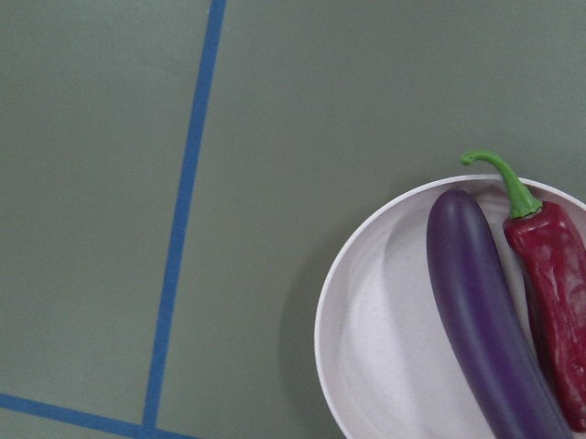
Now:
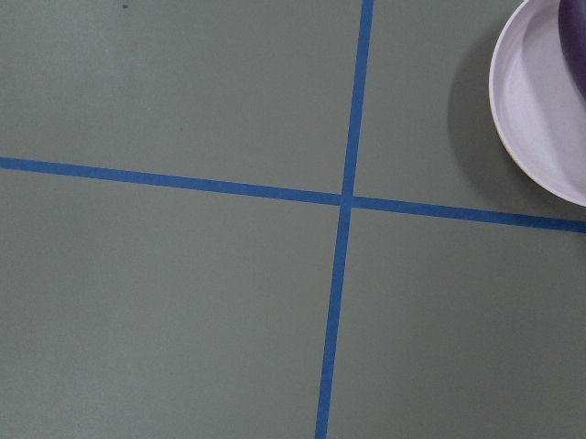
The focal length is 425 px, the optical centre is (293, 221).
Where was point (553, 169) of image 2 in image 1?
[407, 427]
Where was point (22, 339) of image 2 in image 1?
out of view
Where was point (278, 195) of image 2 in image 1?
[62, 416]
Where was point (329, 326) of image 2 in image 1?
out of view
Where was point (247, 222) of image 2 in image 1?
out of view
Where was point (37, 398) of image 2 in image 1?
out of view
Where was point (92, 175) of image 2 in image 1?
out of view
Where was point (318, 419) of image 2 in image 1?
out of view
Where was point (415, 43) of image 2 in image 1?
[243, 238]
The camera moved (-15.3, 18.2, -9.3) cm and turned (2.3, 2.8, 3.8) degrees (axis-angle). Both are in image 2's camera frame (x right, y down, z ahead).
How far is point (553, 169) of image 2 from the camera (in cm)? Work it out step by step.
Match in image 1: (407, 427)
Lens distortion: small
Without the rotation = (407, 427) rotated by (-2.3, -2.8, -3.8) degrees = (401, 438)
Parallax in y = 438 - 169 = 269 px
Pixels from centre = 438 - 221 = 217 px
Depth = (focal length * move down - pixels from centre * move ahead) / parallax = (425 * 18.2 - 217 * (-9.3)) / 269 = (7735 - (-2018.1)) / 269 = 9753.1 / 269 = 36.3 cm
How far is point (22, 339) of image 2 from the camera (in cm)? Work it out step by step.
Match in image 1: out of view, so can't triangulate
Depth by eye: about 37.9 cm
